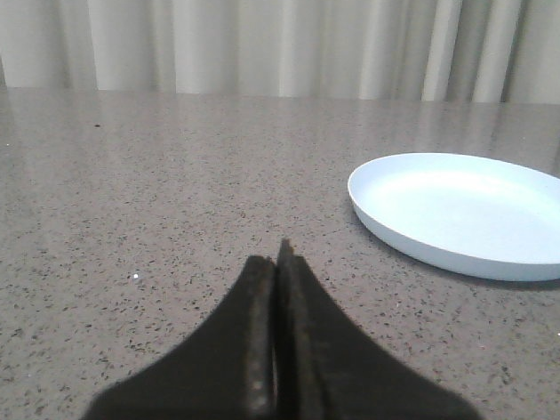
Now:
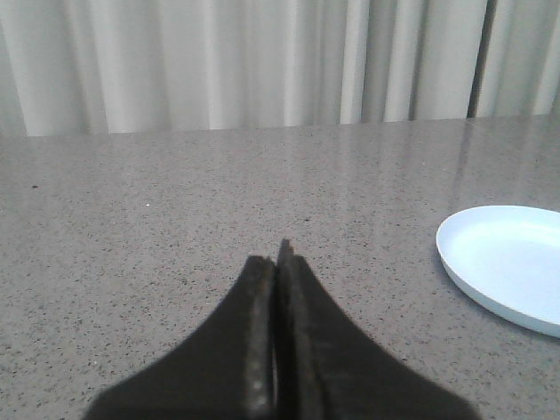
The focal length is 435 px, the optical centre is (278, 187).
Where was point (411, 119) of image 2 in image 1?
[503, 101]
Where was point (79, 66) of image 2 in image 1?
[154, 21]
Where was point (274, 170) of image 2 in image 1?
[347, 132]
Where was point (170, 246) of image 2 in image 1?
[229, 184]
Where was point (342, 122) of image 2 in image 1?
[425, 98]
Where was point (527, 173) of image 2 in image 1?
out of view
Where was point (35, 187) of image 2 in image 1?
[97, 126]
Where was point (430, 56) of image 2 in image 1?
[533, 31]
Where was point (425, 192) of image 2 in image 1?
[529, 163]
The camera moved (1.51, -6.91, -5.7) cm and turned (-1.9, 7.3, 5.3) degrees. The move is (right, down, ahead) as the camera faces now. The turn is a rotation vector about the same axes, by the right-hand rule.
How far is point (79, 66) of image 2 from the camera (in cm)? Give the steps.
Same point in image 1: (154, 21)
Lens distortion: small
Corrected for the turn = (154, 21) rotated by (1.9, -7.3, -5.3) degrees = (73, 11)
Disparity in y = 11 - 66 = -55 px
Pixels from centre = 11 - 187 = -176 px
Depth = (focal length · move down - pixels from centre · move ahead) / disparity = (435 · (-6.91) - (-176) · (-5.7)) / (-55) = (-3005.85 - 1003.2) / (-55) = -4009.05 / (-55) = 72.9 cm
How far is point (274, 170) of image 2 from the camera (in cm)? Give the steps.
Same point in image 1: (347, 132)
Lens distortion: small
Corrected for the turn = (347, 132) rotated by (1.9, -7.3, -5.3) degrees = (285, 114)
Disparity in y = 114 - 170 = -56 px
Pixels from centre = 114 - 187 = -73 px
Depth = (focal length · move down - pixels from centre · move ahead) / disparity = (435 · (-6.91) - (-73) · (-5.7)) / (-56) = (-3005.85 - 416.1) / (-56) = -3421.95 / (-56) = 61.1 cm
